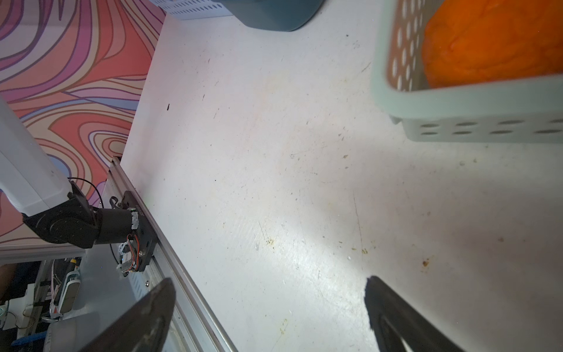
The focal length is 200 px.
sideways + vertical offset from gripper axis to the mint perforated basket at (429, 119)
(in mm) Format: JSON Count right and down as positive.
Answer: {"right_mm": 62, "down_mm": -72}
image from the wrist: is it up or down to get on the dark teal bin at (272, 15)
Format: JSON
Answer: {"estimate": "up"}
